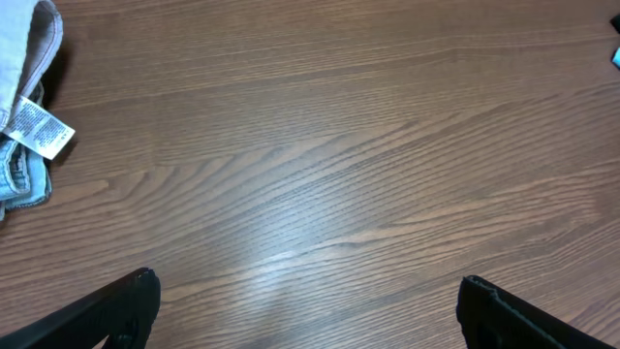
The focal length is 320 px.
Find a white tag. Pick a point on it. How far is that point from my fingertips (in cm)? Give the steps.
Where the fingertips would meet: pixel (307, 287), depth ≈ 9.5 cm
White tag: pixel (35, 129), depth ≈ 28.4 cm
Forward = object depth − fingertip depth = 28.4 − 9.5 = 18.9 cm
Right of the fingertips ≈ -25.0 cm
Down from the fingertips ≈ -7.6 cm
Straight-line distance = √(forward² + right² + down²) = √(18.9² + (-25.0)² + (-7.6)²) = 32.2 cm
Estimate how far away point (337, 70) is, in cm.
42.2
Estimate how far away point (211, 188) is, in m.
0.342
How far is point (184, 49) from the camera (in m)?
0.386
